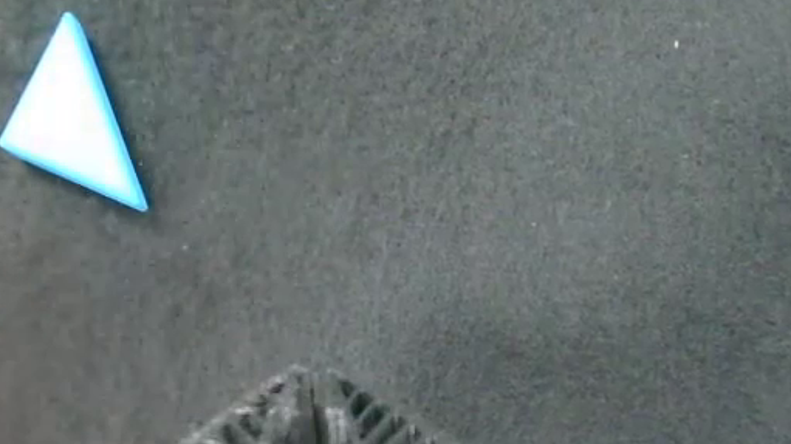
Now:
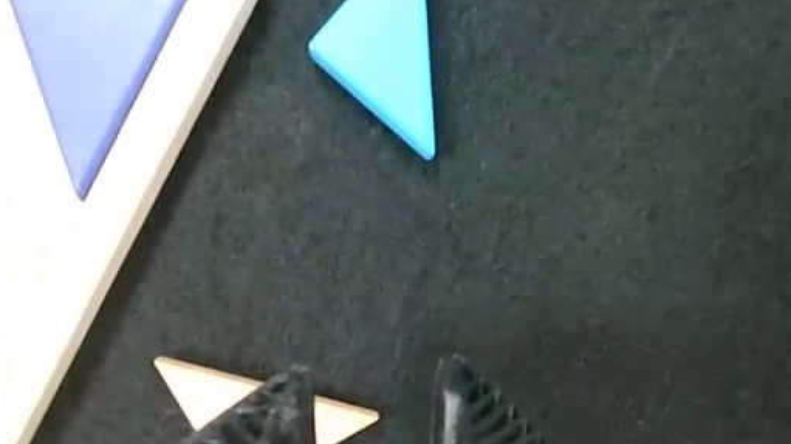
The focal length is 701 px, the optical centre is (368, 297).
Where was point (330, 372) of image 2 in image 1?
[115, 436]
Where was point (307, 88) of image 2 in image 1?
[18, 183]
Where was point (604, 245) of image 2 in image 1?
[338, 240]
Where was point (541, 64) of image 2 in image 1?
[227, 99]
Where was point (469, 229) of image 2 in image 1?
[208, 263]
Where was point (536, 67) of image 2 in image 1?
[224, 103]
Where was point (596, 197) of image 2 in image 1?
[316, 199]
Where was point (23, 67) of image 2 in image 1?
out of view
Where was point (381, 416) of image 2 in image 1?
out of view
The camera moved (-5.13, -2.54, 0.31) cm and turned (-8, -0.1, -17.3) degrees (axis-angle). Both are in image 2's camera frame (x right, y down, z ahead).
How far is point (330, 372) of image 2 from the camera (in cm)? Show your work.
In image 1: (115, 436)
Lens distortion: small
Corrected for the turn = (115, 436) rotated by (8, 0.1, 17.3) degrees = (104, 258)
Parallax in x = 104 - 330 = -226 px
Pixels from centre = 104 - 368 = -264 px
Depth = (focal length · move right - pixels from centre · move ahead) / parallax = (701 · (-5.13) - (-264) · 0.31) / (-226) = (-3596.13 - (-81.84)) / (-226) = -3514.29 / (-226) = 15.5 cm
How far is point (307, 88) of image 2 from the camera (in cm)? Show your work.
In image 1: (18, 183)
Lens distortion: small
Corrected for the turn = (18, 183) rotated by (8, 0.1, 17.3) degrees = (71, -24)
Parallax in x = 71 - 307 = -236 px
Pixels from centre = 71 - 368 = -297 px
Depth = (focal length · move right - pixels from centre · move ahead) / parallax = (701 · (-5.13) - (-297) · 0.31) / (-236) = (-3596.13 - (-92.07)) / (-236) = -3504.06 / (-236) = 14.8 cm
